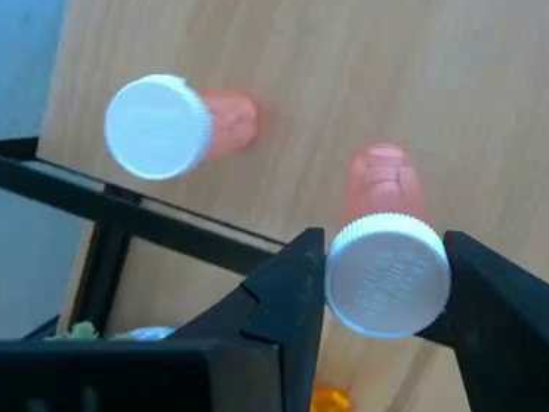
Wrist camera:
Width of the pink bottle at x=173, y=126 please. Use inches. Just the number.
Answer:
1.0
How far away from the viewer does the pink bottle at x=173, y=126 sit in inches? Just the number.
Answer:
4.7
